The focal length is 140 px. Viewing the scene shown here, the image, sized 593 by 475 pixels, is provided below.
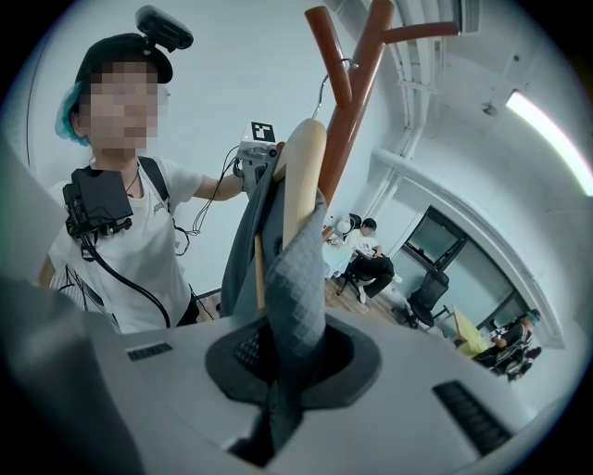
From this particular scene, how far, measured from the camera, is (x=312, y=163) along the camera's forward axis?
8.5cm

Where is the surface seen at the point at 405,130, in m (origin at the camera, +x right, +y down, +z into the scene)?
(1.521, -1.480, 1.387)

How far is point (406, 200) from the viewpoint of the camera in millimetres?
1854

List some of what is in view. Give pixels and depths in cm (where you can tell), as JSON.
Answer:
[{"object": "cloth", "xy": [296, 298], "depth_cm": 6.2}, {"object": "hanger", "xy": [301, 177]}, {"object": "hook", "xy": [320, 99]}, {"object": "pole", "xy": [357, 88]}]

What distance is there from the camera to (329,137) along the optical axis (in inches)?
3.85

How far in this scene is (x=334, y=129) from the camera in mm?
96

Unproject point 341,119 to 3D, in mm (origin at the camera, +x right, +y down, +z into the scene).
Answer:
(36, -95, 92)

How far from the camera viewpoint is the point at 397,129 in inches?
57.74

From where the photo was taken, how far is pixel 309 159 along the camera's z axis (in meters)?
0.08

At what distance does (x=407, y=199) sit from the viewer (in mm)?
1841

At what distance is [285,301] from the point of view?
0.06 meters
